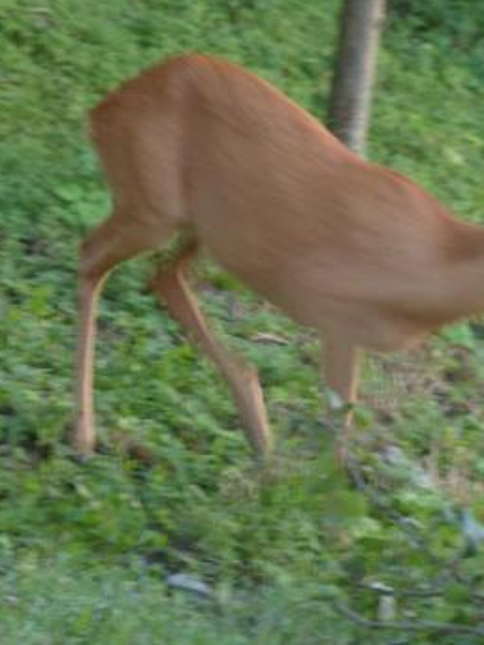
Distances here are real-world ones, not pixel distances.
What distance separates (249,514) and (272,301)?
1402 mm

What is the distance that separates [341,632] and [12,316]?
3.58 metres

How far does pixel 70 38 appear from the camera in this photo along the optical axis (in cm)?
1966

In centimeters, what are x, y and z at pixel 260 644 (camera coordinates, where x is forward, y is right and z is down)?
(1147, 5, 84)

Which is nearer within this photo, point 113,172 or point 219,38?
point 113,172

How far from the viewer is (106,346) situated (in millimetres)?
15600

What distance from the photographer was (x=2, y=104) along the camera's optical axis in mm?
18353

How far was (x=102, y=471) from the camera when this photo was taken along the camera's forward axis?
13.8 metres

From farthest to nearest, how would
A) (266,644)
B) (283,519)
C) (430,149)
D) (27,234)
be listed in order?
(430,149) → (27,234) → (283,519) → (266,644)

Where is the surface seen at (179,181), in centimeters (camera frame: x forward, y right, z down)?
(1498, -21, -48)

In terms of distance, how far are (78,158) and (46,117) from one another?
659 millimetres

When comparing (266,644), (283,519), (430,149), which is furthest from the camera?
(430,149)

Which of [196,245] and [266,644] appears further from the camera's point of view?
[196,245]

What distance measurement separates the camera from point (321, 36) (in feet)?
71.3

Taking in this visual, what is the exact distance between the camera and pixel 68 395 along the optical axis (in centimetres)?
1461

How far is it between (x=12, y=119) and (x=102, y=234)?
3200mm

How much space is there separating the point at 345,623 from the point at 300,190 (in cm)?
273

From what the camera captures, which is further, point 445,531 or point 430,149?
point 430,149

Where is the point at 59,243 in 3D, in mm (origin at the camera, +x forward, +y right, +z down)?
(16543, -689, -298)

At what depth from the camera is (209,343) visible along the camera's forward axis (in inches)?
593

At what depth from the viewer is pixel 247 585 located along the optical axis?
12780mm

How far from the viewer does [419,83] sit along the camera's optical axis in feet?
71.4

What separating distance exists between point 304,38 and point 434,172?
73.3 inches
